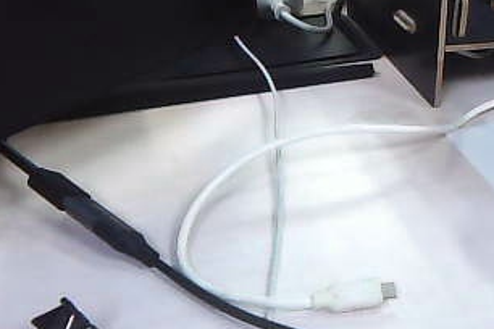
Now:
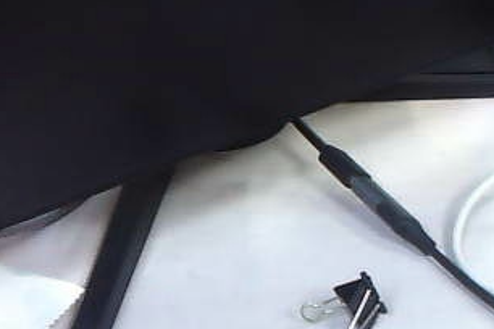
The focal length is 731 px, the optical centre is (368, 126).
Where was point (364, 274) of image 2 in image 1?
[64, 300]
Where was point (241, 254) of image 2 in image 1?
out of view
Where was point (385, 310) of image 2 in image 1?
out of view
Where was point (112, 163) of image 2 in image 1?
out of view
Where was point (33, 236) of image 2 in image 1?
out of view
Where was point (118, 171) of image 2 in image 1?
out of view
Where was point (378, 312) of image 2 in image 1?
out of view
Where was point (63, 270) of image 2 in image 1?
out of view
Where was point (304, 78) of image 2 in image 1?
out of view
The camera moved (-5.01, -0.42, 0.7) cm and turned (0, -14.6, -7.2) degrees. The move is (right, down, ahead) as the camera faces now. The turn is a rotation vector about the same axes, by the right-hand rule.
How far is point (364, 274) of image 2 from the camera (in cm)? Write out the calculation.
Match in image 1: (64, 300)
Lens distortion: small
Corrected for the turn = (64, 300) rotated by (0, 14.6, 7.2) degrees = (248, 262)
Disparity in x = 248 − 364 = -116 px
Pixels from centre = 248 − 368 = -120 px
Depth = (focal length × move right − pixels from centre × move ahead) / disparity = (731 × (-5.01) − (-120) × 0.7) / (-116) = (-3662.31 − (-84)) / (-116) = -3578.31 / (-116) = 30.8 cm
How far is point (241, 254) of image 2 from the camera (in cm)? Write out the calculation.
Match in image 1: out of view, so can't triangulate
Depth by eye ≈ 37.1 cm
